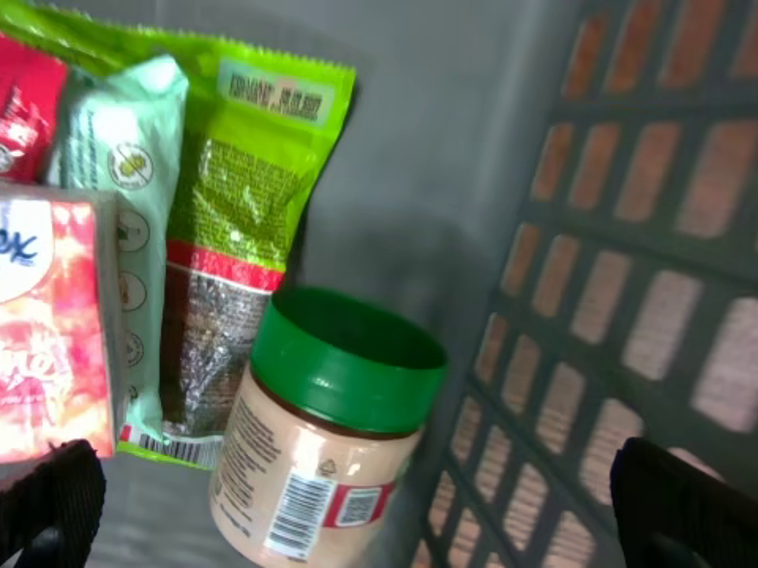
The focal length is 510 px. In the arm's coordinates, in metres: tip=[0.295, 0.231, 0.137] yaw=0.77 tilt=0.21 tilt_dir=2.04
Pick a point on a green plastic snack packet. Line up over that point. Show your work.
Green plastic snack packet: at (269, 101)
Going straight down, the gripper lands at: (343, 346)
Error right in the picture ≈ -0.024 m
Error up in the picture ≈ 0.074 m
Picture right, in the arm's axes = (cos(yaw), sin(yaw)) = (cos(0.77), sin(0.77)) = (0.718, 0.696)
Picture up, in the arm's axes = (-sin(yaw), cos(yaw)) = (-0.696, 0.718)
Move = error right × picture right + error up × picture up = -0.024 × (0.718, 0.696) + 0.074 × (-0.696, 0.718) = (-0.069, 0.036) m
Target = tip + move = (0.295, 0.231) + (-0.069, 0.036) = (0.226, 0.267) m
Distance to move = √((-0.069)² + 0.036²) = 0.078 m
Lined up before moving (within 0.02 m)? 0.078 ≥ 0.02, so no
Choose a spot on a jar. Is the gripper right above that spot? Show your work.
Jar: at (343, 377)
Going straight down, the gripper lands at: (343, 346)
Error right in the picture ≈ 0.000 m
Error up in the picture ≈ -0.008 m
Picture right, in the arm's axes = (cos(yaw), sin(yaw)) = (cos(0.77), sin(0.77)) = (0.718, 0.696)
Picture up, in the arm's axes = (-sin(yaw), cos(yaw)) = (-0.696, 0.718)
Move = error right × picture right + error up × picture up = 0.000 × (0.718, 0.696) + (-0.008) × (-0.696, 0.718) = (0.006, -0.006) m
Target = tip + move = (0.295, 0.231) + (0.006, -0.006) = (0.301, 0.225) m
Distance to move = √(0.006² + (-0.006)²) = 0.008 m
Lined up (within 0.02 m)? 0.008 < 0.02, so yes
